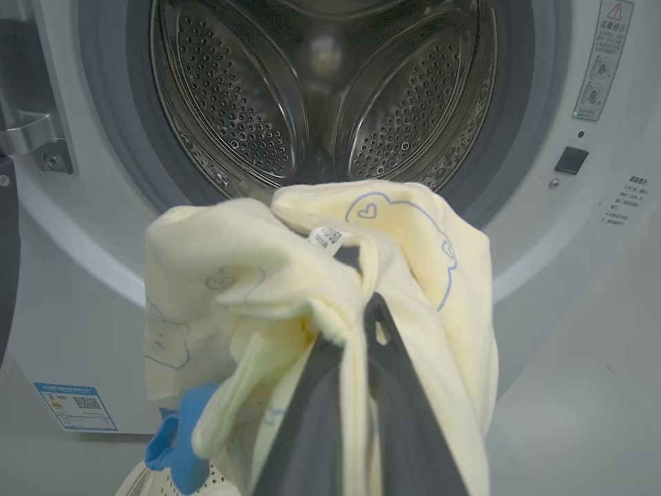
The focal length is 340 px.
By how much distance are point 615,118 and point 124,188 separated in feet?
1.15

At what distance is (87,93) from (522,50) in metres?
0.27

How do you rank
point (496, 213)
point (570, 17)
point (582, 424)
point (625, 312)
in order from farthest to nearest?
point (625, 312) > point (582, 424) > point (496, 213) > point (570, 17)

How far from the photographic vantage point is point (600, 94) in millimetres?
214

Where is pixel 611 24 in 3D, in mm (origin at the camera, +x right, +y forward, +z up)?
(175, 187, 140)

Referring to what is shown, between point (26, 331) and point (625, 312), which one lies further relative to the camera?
point (625, 312)

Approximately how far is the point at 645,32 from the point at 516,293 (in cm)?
22.0

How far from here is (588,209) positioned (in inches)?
10.19

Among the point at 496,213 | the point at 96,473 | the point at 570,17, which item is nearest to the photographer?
the point at 570,17

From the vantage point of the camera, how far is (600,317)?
0.82 meters

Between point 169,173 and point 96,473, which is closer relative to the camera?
point 169,173

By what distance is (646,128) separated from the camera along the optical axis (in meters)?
0.22

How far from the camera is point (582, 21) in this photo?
0.614ft

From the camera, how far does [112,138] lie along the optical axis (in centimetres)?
21.6

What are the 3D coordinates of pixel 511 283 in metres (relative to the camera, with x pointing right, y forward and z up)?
(0.169, 0.306, -0.034)

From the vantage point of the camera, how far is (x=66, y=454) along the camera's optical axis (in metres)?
0.41

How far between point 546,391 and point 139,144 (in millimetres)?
743

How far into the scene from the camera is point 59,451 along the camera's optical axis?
1.365 ft

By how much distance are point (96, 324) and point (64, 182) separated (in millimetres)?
127

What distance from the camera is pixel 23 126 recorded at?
7.54 inches

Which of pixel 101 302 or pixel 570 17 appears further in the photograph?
pixel 101 302

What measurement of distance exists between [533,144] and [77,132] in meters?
0.31

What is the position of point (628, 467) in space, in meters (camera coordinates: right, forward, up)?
(0.492, 0.509, -0.365)
